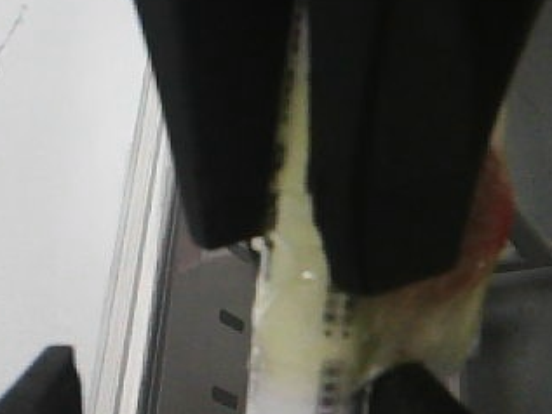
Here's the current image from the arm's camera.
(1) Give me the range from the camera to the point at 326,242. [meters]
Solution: About 0.104 m.
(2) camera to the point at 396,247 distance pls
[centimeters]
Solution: About 10.5 cm.
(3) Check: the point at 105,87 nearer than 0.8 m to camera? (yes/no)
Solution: Yes.
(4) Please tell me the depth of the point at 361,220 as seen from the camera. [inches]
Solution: About 4.0 in.
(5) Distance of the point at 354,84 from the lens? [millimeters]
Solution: About 92 mm.
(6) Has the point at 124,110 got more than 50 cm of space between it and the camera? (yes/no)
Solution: No.
